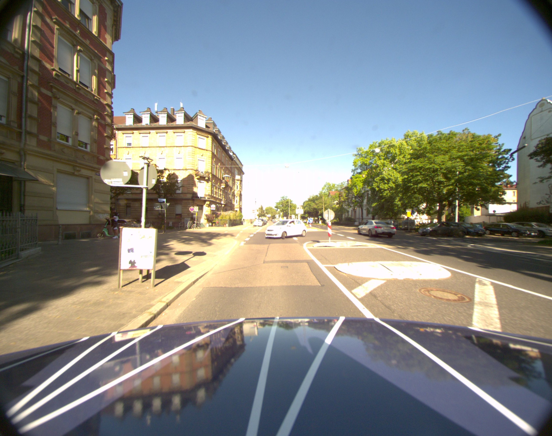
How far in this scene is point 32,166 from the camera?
8.98 meters

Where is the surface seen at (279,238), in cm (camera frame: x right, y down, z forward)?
(21, 132, 1418)

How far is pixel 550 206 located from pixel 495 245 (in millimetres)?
4324

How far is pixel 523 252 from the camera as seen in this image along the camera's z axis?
1057 centimetres

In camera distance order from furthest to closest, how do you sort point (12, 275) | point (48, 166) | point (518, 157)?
point (518, 157)
point (48, 166)
point (12, 275)

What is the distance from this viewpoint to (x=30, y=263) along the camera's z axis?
5995 millimetres

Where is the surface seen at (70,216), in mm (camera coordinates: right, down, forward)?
(-11314, -213, 10598)

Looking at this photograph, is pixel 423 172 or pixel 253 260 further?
pixel 423 172

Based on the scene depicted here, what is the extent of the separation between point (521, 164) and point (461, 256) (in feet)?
155

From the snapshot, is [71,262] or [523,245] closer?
[71,262]

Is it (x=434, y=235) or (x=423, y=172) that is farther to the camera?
(x=423, y=172)

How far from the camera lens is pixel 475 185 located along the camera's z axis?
59.6ft

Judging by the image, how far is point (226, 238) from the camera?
1636 cm

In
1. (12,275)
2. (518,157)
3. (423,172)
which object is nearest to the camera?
(12,275)

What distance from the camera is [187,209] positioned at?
30.0 metres

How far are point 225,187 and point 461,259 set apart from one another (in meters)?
37.8

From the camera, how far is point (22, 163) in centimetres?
866

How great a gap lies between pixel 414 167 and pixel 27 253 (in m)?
26.9

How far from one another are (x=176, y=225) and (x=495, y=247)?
3456 cm

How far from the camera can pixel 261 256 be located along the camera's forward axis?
8835mm

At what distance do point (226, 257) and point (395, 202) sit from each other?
32201mm

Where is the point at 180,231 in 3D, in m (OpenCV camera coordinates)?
(-11.90, 1.39, 23.82)

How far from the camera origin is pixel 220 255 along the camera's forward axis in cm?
895
